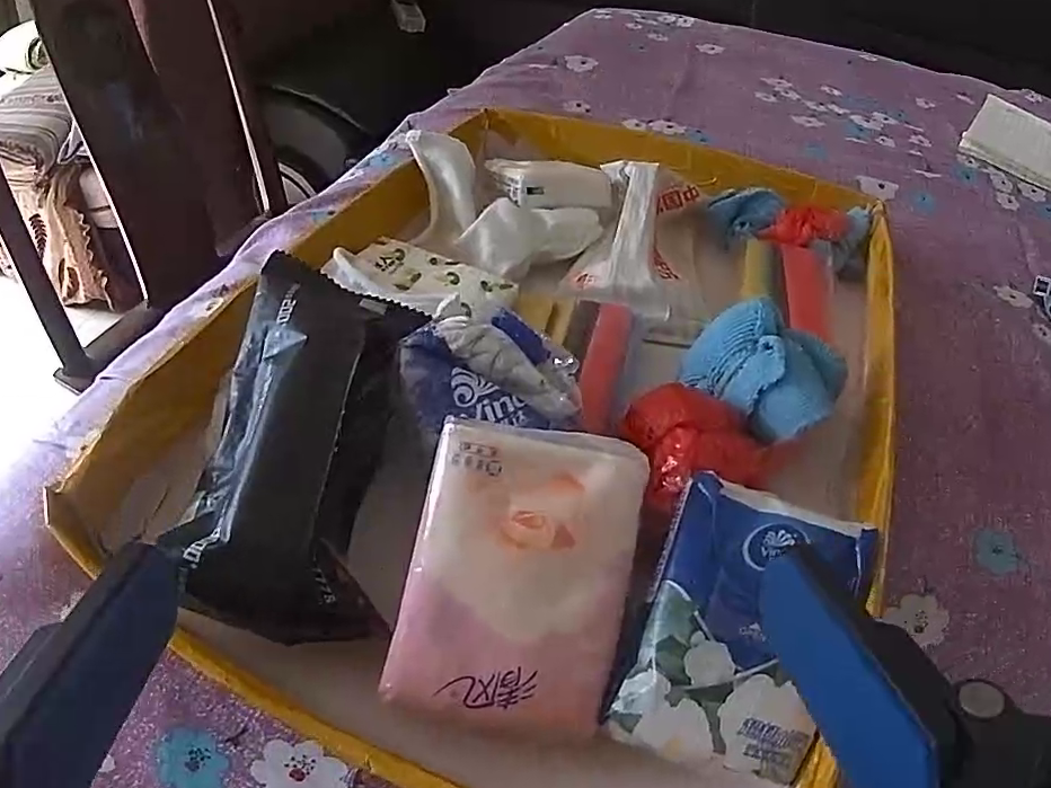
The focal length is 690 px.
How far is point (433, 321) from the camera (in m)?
0.227
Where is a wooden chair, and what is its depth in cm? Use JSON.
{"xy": [100, 96], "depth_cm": 65.6}
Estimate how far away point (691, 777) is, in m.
0.152
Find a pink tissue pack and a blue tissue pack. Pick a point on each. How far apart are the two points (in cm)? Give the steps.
Pink tissue pack: pixel (513, 582), depth ~ 16.2 cm
Blue tissue pack: pixel (721, 637), depth ~ 15.0 cm
Difference across the image ~ 5.2 cm
Depth difference = 16.2 - 15.0 = 1.2 cm
Distance = sqrt(difference across the image**2 + depth difference**2) = sqrt(5.2**2 + 1.2**2) = 5.3 cm
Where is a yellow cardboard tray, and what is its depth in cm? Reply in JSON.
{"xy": [880, 365], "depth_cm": 22.7}
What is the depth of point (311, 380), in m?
0.199
